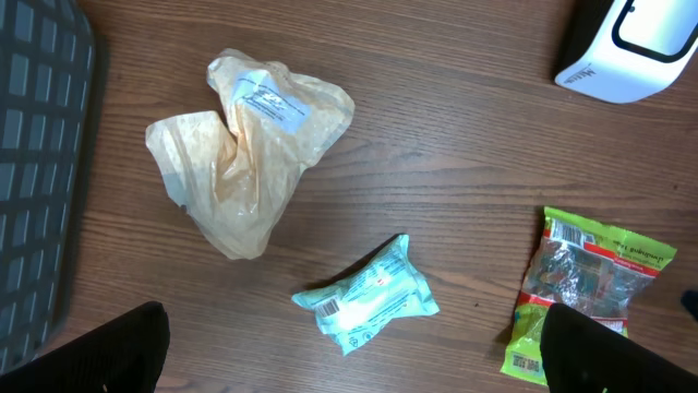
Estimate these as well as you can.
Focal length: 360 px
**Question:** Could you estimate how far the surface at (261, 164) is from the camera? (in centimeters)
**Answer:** Depth: 31.9 cm.

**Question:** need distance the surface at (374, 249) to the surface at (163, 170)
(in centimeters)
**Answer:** roughly 21.6 cm

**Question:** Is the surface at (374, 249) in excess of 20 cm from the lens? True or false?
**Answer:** true

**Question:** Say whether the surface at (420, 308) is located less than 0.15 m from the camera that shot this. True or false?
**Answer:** false

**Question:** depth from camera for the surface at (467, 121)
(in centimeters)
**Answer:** Somewhere near 37.6 cm.

